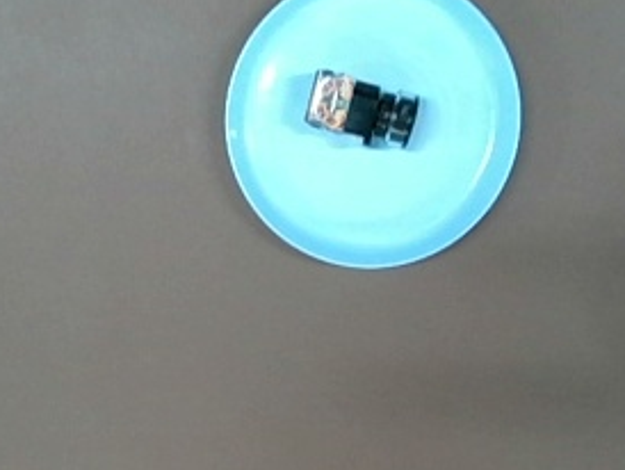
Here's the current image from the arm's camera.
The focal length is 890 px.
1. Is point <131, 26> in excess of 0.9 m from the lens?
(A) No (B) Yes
A
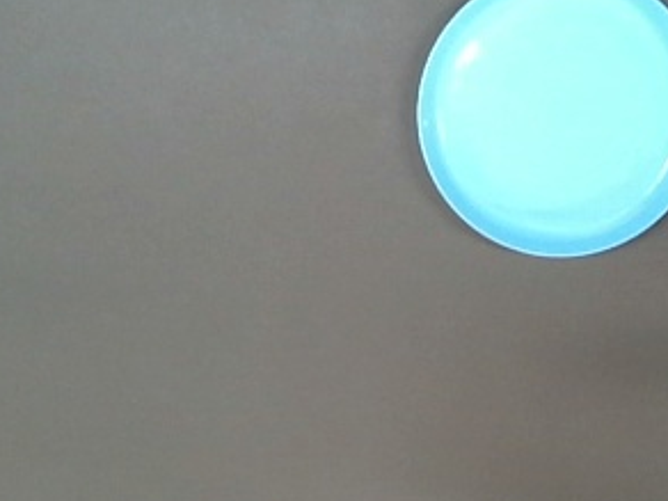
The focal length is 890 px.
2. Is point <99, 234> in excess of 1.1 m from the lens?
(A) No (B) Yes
A
